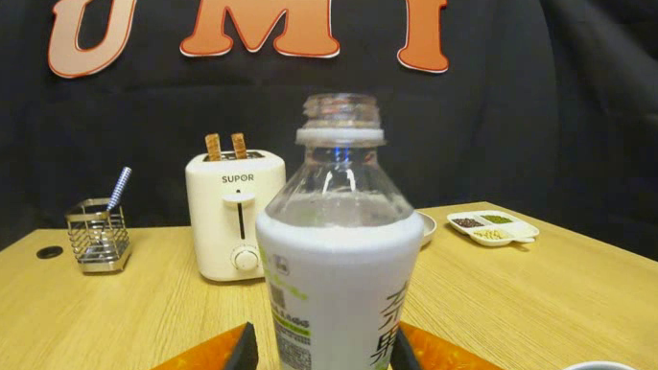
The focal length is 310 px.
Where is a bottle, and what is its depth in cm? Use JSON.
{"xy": [340, 224], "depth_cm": 9.2}
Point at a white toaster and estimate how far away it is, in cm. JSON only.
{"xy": [233, 183], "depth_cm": 31.9}
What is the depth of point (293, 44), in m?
0.568
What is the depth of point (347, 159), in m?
0.104
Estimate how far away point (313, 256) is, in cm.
8.9
